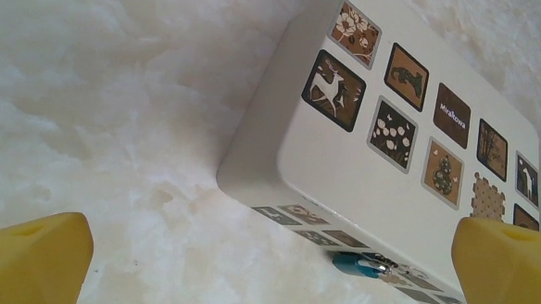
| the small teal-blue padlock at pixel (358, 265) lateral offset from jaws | 6.0 cm to the right. |
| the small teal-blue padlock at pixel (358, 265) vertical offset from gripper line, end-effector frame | 14.2 cm down. |
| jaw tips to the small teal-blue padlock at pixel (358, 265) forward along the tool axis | 10.8 cm. |
